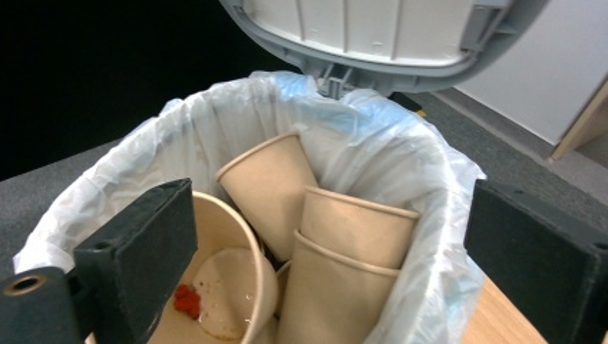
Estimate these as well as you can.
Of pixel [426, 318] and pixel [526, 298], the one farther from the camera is pixel [426, 318].
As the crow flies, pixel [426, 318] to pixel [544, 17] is 1.463 meters.
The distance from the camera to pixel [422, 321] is 0.117 meters.
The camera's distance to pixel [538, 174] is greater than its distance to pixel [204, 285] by 1.087 meters.
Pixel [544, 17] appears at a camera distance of 1.140 meters.
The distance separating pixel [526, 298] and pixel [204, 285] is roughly 0.172 meters.
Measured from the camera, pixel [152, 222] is 0.069 meters away.
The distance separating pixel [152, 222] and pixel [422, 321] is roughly 0.103 meters.
